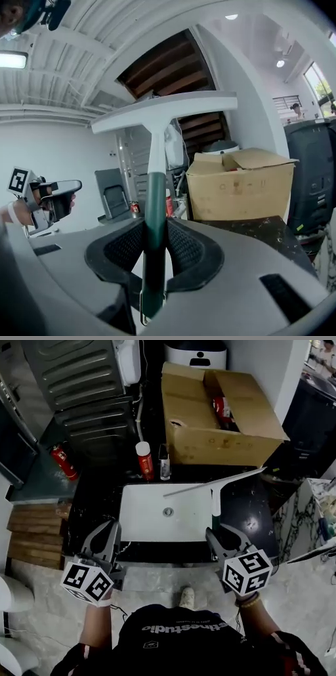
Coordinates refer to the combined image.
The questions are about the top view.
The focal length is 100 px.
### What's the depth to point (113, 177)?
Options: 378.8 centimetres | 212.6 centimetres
212.6 centimetres

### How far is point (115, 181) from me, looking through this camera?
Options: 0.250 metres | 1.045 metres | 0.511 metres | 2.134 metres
2.134 metres

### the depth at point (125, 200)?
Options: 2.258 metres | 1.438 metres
2.258 metres

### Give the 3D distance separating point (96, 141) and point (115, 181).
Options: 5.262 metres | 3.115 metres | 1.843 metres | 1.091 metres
1.091 metres

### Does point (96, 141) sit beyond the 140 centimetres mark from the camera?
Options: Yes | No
Yes

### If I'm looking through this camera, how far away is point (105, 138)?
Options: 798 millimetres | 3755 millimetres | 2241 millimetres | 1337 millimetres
2241 millimetres

